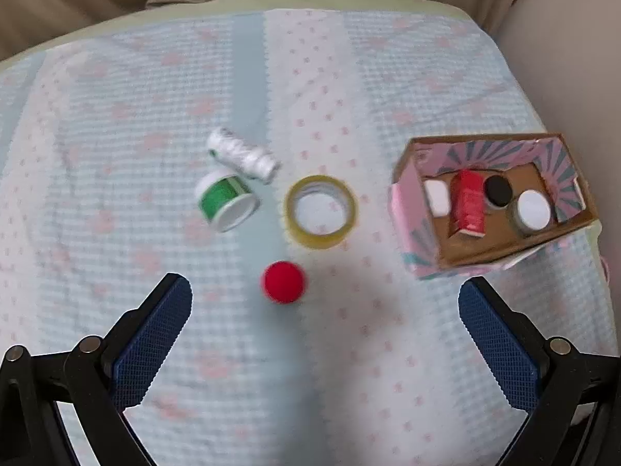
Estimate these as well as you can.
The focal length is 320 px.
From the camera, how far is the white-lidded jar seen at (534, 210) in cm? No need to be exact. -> I'd say 43 cm.
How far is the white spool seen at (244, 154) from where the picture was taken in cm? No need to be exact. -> 44 cm.
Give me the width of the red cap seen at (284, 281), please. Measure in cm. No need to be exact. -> roughly 5 cm
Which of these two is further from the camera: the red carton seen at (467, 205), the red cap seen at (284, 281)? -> It's the red carton.
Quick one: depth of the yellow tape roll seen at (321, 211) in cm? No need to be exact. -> 45 cm from the camera.
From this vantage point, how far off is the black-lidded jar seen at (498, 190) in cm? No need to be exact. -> About 44 cm.
